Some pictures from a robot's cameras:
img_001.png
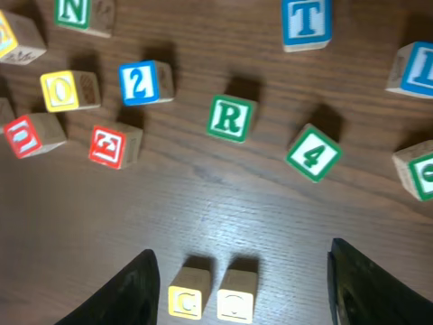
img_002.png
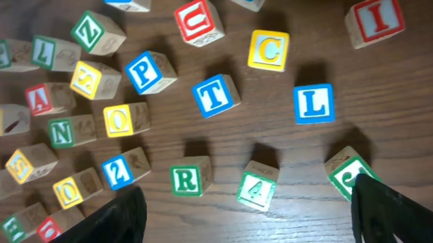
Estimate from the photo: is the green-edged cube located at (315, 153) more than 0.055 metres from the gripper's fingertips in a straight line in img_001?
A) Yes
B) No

A)

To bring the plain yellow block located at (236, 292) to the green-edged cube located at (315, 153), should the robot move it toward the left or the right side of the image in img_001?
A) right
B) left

A)

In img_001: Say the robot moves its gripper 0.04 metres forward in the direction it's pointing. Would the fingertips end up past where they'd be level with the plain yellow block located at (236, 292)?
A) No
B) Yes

A)

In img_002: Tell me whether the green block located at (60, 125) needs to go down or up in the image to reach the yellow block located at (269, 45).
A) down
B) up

B)

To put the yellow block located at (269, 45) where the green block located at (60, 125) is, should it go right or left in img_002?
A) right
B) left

B)

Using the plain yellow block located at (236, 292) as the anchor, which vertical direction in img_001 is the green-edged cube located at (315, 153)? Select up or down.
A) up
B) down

A)

